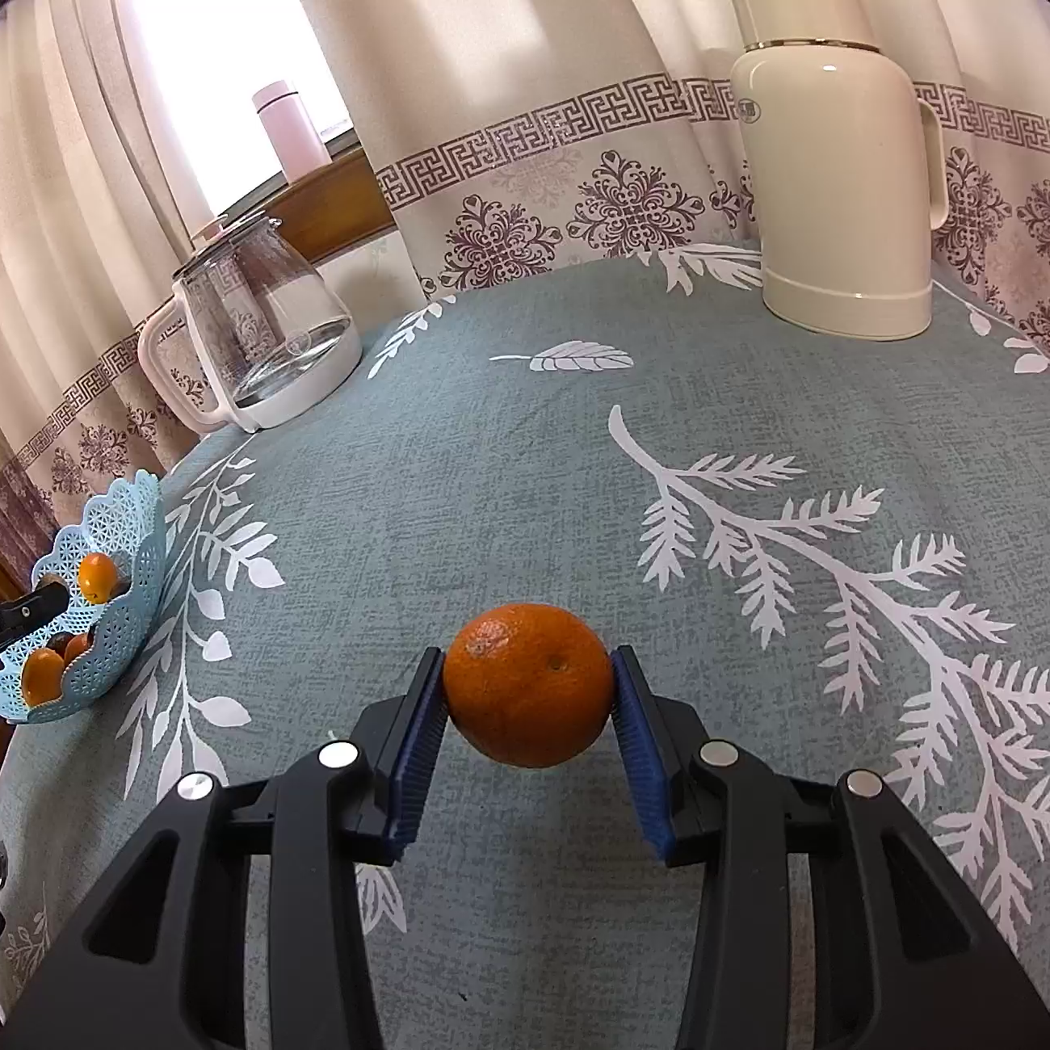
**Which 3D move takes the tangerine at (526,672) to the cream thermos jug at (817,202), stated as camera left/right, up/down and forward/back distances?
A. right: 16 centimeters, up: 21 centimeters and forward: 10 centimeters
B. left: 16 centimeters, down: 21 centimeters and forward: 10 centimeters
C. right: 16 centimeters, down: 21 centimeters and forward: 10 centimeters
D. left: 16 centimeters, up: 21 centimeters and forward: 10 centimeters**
A.

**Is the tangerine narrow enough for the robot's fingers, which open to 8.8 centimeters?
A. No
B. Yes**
B.

